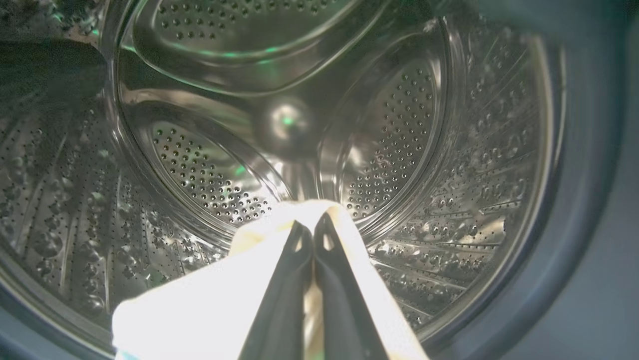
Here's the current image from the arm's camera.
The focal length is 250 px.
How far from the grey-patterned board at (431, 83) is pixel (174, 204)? I don't see a grey-patterned board.
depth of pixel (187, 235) Approx. 14.6 inches.
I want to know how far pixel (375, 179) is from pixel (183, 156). Approx. 12.0 inches.
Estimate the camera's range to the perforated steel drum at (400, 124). Approx. 14.2 inches.
